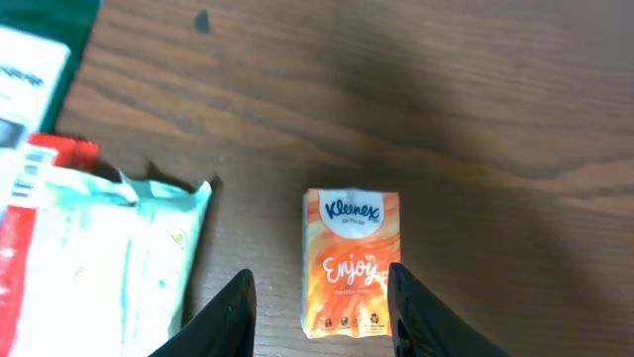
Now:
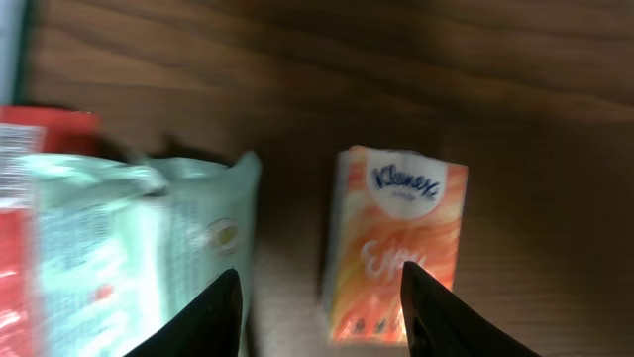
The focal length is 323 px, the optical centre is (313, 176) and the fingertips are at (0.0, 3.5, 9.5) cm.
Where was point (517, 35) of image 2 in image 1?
[428, 115]
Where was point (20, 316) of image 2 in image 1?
[9, 289]
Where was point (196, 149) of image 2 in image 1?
[167, 177]
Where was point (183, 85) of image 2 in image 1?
[168, 131]
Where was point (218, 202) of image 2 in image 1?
[173, 215]
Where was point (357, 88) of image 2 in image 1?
[297, 144]
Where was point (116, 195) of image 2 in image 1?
[101, 203]
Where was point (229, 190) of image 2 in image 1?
[184, 208]
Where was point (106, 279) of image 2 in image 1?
[81, 262]
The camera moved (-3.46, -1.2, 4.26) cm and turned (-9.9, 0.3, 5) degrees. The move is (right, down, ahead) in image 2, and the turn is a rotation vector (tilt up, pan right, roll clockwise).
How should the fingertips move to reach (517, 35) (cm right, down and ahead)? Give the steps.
In image 1: (428, 115)
Lens distortion: small
With the camera's turn undone = (428, 115) rotated by (9.9, -0.3, -5) degrees = (424, 44)
Parallax in x = 424 − 517 = -93 px
Pixels from centre = 424 − 313 = 111 px
Depth = (focal length × move right − pixels from centre × move ahead) / parallax = (323 × (-3.46) − 111 × 4.26) / (-93) = (-1117.58 − 472.86) / (-93) = -1590.44 / (-93) = 17.1 cm
Right of the camera ≈ 10.9 cm
Down from the camera ≈ -7.6 cm
Offset = (right, down, depth) − fingertips = (10.9, -7.6, 17.1) − (0.0, 3.5, 9.5) = (10.9, -11.1, 7.6) cm
Would the fingertips close on that exact spot? no
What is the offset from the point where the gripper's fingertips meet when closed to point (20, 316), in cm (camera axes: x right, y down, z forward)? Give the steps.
In image 1: (9, 289)
Lens distortion: small
With the camera's turn undone = (9, 289) rotated by (9.9, -0.3, -5) degrees = (29, 254)
Parallax in y = 254 − 316 = -62 px
Pixels from centre = 254 − 176 = 78 px
Depth = (focal length × move down − pixels from centre × move ahead) / parallax = (323 × (-1.2) − 78 × 4.26) / (-62) = (-387.6 − 332.28) / (-62) = -719.88 / (-62) = 11.6 cm
Right of the camera ≈ -10.7 cm
Down from the camera ≈ 5.1 cm
Offset = (right, down, depth) − fingertips = (-10.7, 5.1, 11.6) − (0.0, 3.5, 9.5) = (-10.7, 1.6, 2.1) cm
Would the fingertips close on that exact spot? no
